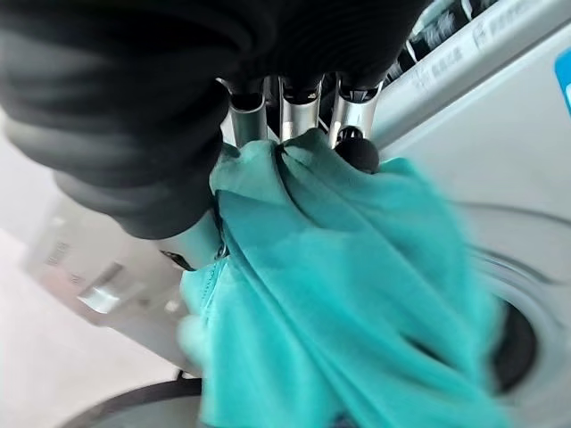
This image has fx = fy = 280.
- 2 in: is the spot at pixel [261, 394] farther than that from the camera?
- Yes.
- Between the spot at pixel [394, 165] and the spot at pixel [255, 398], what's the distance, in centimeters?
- ~9.9 cm
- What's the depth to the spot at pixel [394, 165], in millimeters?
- Its depth is about 111 mm.
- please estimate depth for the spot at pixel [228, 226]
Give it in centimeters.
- 10.1 cm or so.
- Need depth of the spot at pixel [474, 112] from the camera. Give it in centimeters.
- I'd say 17.4 cm.
